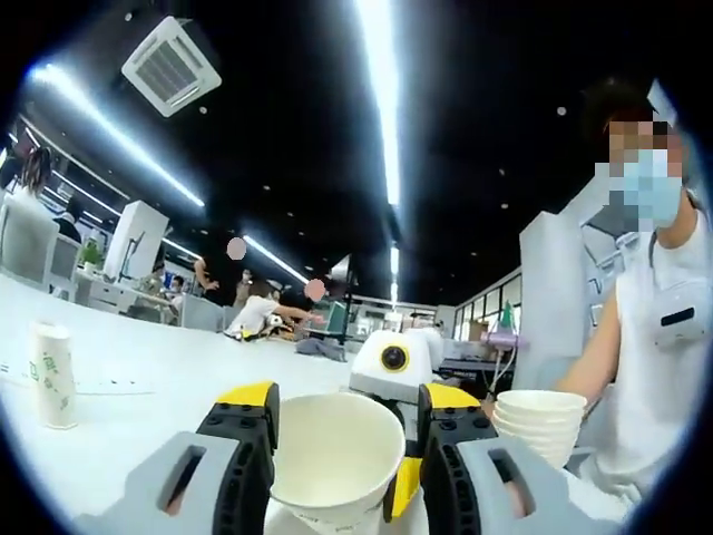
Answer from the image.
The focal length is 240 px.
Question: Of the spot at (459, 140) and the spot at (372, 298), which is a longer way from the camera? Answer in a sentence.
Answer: It's the spot at (372, 298).

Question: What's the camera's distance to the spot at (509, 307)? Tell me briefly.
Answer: About 2.41 m.

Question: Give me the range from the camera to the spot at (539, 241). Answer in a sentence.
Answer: That's 2.17 m.

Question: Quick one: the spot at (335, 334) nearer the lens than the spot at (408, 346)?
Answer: nope

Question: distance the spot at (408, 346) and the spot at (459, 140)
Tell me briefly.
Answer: About 2.36 m apart.

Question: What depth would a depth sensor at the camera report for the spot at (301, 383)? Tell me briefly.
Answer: Estimated at 0.57 m.

